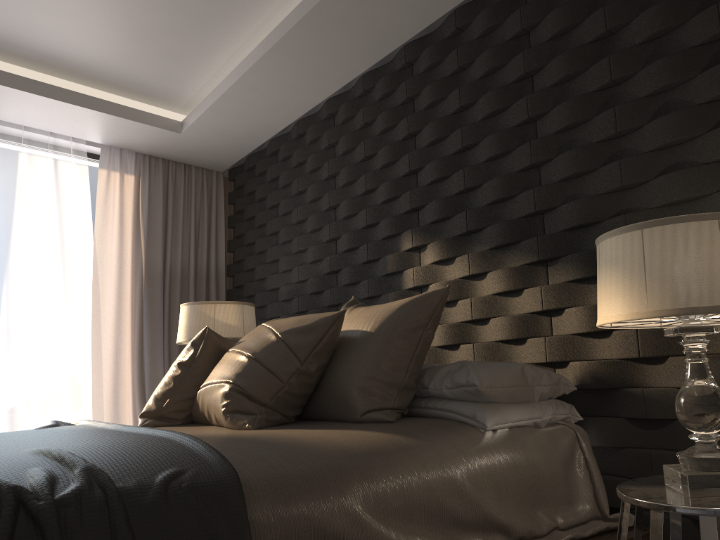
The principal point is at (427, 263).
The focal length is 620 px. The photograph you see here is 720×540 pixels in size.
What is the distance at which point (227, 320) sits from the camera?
11.7 ft

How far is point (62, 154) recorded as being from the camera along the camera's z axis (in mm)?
4271

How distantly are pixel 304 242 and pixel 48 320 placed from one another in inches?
69.4

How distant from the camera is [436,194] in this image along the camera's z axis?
302cm

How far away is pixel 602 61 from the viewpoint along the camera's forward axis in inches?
90.0

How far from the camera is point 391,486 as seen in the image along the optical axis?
158 centimetres

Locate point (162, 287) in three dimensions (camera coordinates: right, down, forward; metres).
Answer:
(-1.97, 0.18, 4.60)

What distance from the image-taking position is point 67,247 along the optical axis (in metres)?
4.20

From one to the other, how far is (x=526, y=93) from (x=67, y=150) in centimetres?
336

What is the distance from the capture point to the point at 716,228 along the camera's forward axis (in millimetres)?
1375

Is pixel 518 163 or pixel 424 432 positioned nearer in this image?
pixel 424 432

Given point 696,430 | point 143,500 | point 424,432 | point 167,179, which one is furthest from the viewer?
point 167,179

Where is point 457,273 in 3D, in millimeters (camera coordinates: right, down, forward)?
(135, 43, 2838)

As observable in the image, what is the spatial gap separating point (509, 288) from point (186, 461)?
4.91 feet

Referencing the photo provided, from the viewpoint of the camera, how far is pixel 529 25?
2.60 meters

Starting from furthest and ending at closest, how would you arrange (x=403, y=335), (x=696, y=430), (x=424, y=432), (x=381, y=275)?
(x=381, y=275), (x=403, y=335), (x=424, y=432), (x=696, y=430)

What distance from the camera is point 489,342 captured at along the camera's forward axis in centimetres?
267

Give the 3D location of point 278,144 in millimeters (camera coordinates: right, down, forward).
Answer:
(-1064, -851, 4411)

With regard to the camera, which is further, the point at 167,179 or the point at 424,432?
the point at 167,179

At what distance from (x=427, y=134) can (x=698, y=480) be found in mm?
2097

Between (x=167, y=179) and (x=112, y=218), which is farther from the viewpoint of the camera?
(x=167, y=179)

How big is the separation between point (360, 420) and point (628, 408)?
91cm

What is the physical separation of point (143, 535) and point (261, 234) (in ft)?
11.6
